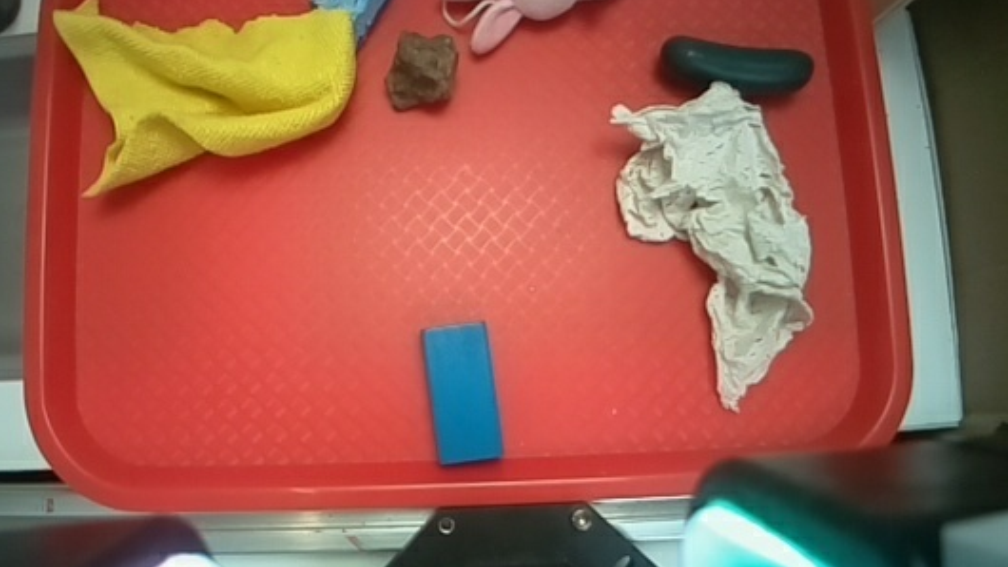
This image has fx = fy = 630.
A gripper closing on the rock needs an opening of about 32 millimetres.
